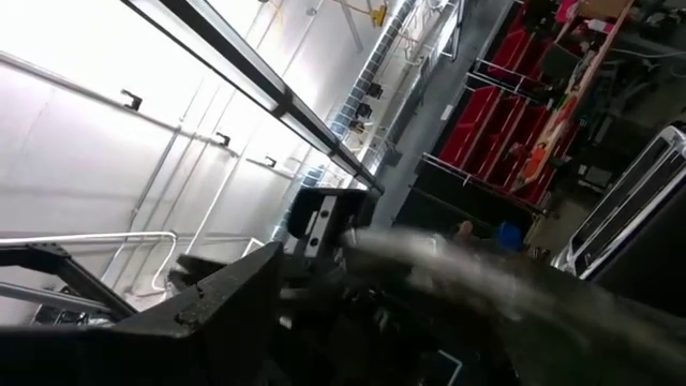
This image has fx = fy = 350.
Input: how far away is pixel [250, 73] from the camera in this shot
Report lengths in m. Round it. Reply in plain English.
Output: Close to 1.6 meters.
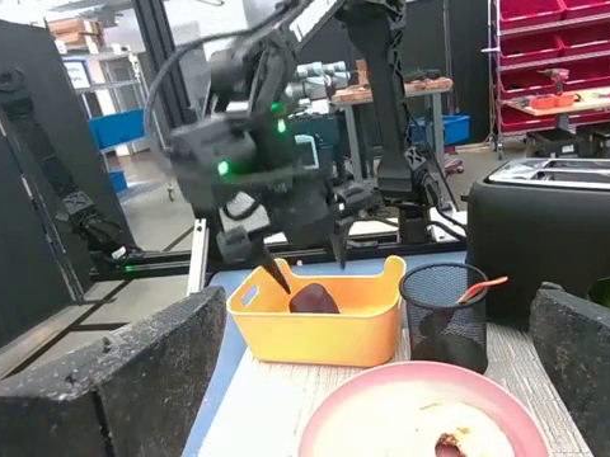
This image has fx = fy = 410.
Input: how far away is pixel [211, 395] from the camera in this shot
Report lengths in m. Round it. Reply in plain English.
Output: Close to 0.5 meters.
